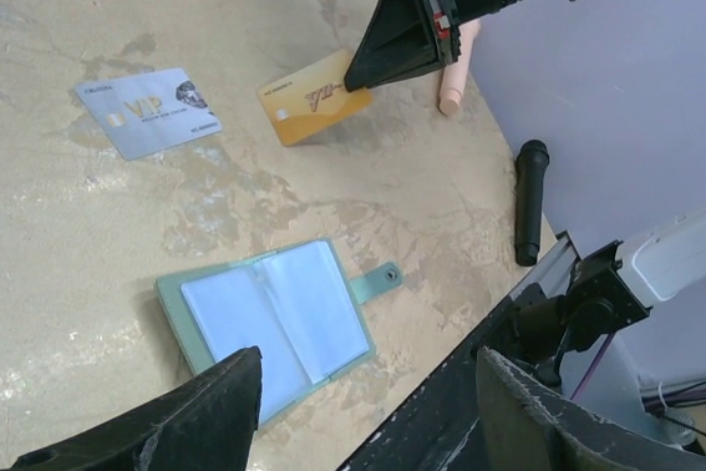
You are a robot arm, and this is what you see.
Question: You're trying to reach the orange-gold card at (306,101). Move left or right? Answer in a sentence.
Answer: In the photo, the orange-gold card at (306,101) is found to the left of the gripper.

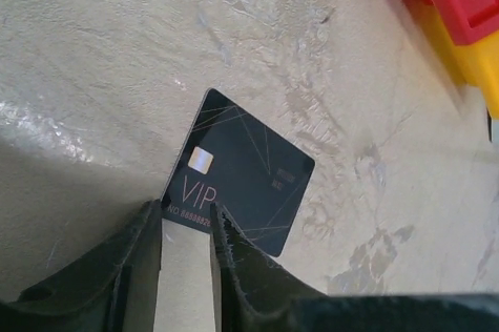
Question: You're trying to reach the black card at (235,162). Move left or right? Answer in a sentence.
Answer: In the photo, the black card at (235,162) is found to the right of the gripper.

